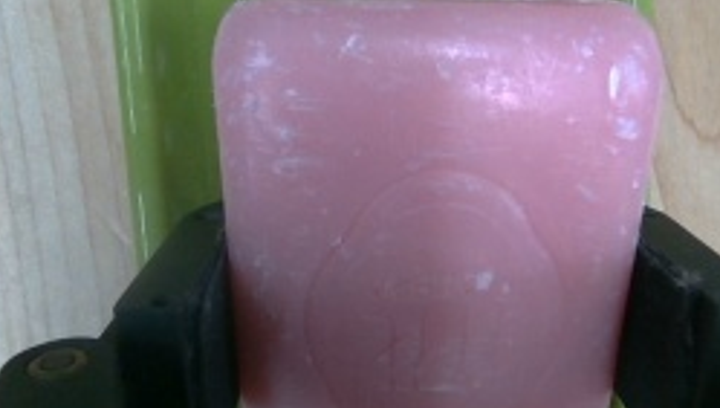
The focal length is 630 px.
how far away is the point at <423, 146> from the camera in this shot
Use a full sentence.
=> The camera is separated from the point at <423, 146> by 6.1 centimeters.
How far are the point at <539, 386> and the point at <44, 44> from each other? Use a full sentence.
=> In the real scene, the point at <539, 386> and the point at <44, 44> are separated by 12.6 centimeters, point to point.
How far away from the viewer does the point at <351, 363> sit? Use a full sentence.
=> From where the picture was taken, the point at <351, 363> is about 6.8 centimeters away.
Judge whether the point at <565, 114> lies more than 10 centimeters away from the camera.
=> No.
